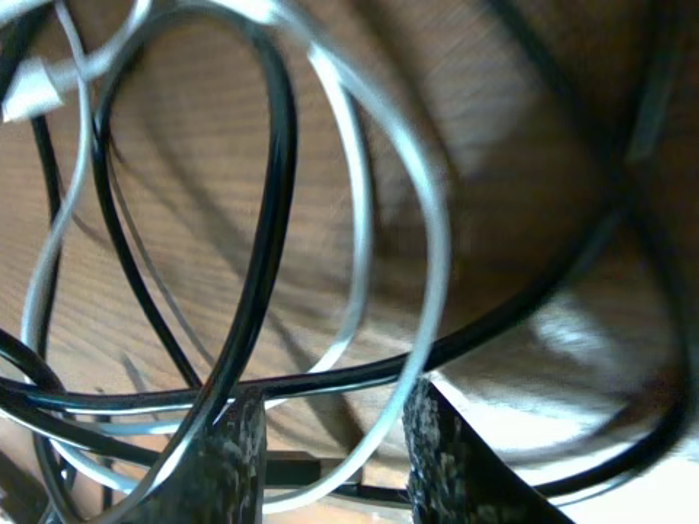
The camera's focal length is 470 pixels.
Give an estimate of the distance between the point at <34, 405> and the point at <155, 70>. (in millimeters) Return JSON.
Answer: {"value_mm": 90}
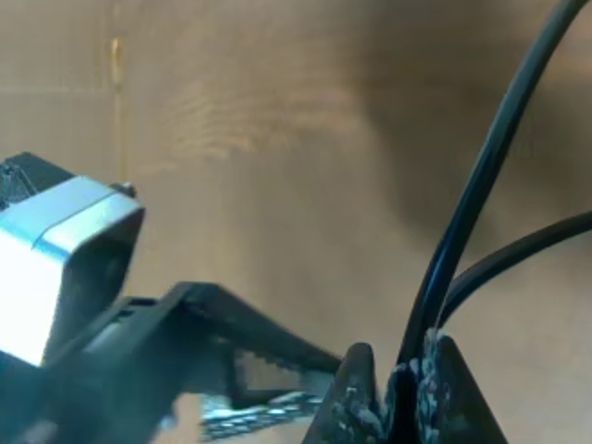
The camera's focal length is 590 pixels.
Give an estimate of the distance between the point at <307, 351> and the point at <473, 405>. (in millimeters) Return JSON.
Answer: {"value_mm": 174}
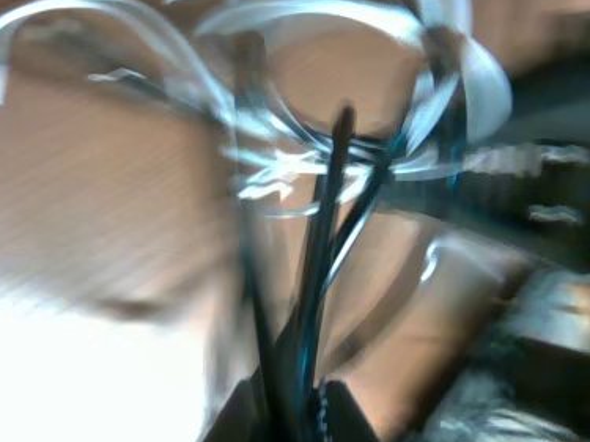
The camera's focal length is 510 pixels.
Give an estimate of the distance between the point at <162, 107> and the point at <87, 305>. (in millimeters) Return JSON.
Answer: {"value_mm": 106}
